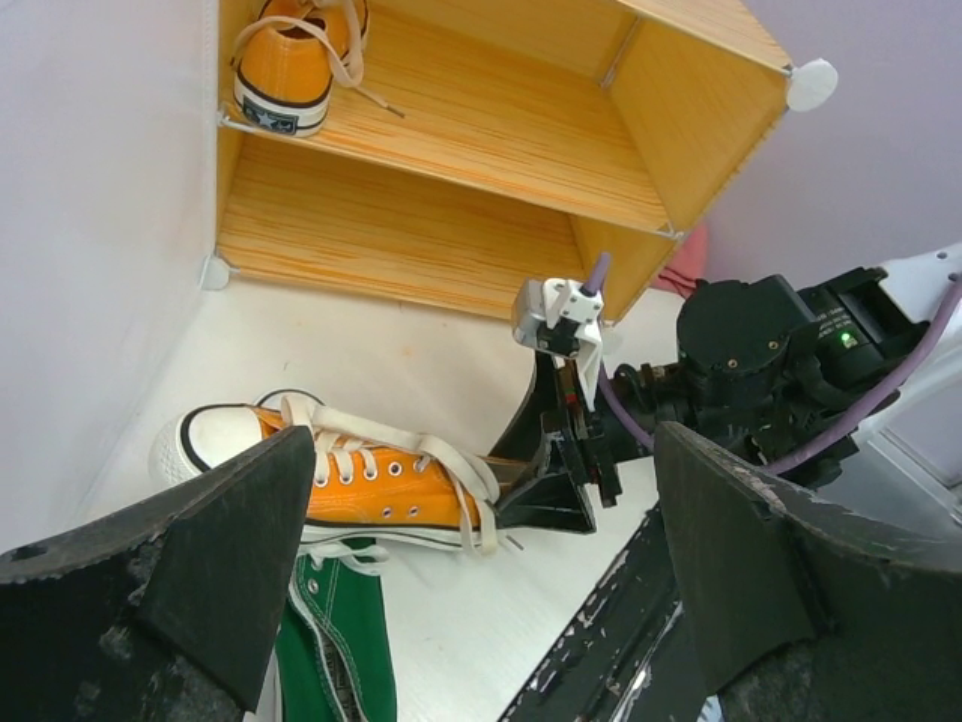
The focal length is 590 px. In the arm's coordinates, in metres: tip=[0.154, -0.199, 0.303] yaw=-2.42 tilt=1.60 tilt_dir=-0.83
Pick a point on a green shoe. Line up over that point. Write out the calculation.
Green shoe: pixel (332, 647)
Where the gripper would land: (329, 668)
Gap right in the image ~ 0.001 m
Gap up in the image ~ 0.011 m
Image right, in the arm's axes = (cos(yaw), sin(yaw)) = (cos(-2.42), sin(-2.42)) = (-0.751, -0.661)
Image up, in the arm's axes = (-sin(yaw), cos(yaw)) = (0.661, -0.751)
Move = gap right * image right + gap up * image up = 0.001 * (-0.751, -0.661) + 0.011 * (0.661, -0.751) = (0.007, -0.009) m
Goal = tip + move = (0.154, -0.199) + (0.007, -0.009) = (0.161, -0.208) m
Distance to move = sqrt(0.007**2 + (-0.009)**2) = 0.011 m
Lined up to begin with (within 0.02 m)? 0.011 < 0.02, so yes
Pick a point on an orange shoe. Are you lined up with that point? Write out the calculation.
Orange shoe: pixel (388, 482)
Where the gripper would land: (329, 668)
Gap right in the image ~ 0.014 m
Gap up in the image ~ 0.099 m
Image right, in the arm's axes = (cos(yaw), sin(yaw)) = (cos(-2.42), sin(-2.42)) = (-0.751, -0.661)
Image up, in the arm's axes = (-sin(yaw), cos(yaw)) = (0.661, -0.751)
Move = gap right * image right + gap up * image up = 0.014 * (-0.751, -0.661) + 0.099 * (0.661, -0.751) = (0.055, -0.084) m
Goal = tip + move = (0.154, -0.199) + (0.055, -0.084) = (0.209, -0.283) m
Distance to move = sqrt(0.055**2 + (-0.084)**2) = 0.100 m
Lined up (within 0.02 m)? 0.100 >= 0.02, so no
